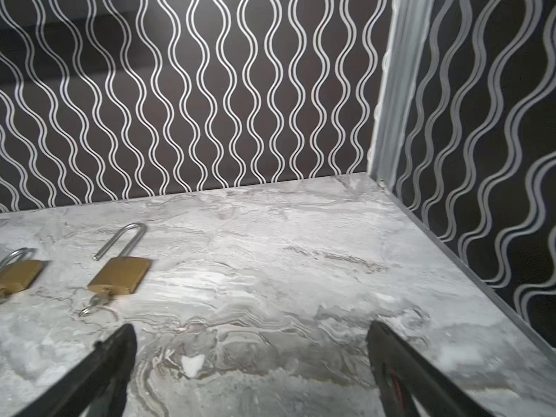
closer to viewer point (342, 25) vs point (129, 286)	point (129, 286)
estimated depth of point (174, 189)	49.5 centimetres
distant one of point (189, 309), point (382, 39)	point (382, 39)
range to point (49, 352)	21.4 centimetres
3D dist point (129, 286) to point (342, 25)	48.6 centimetres
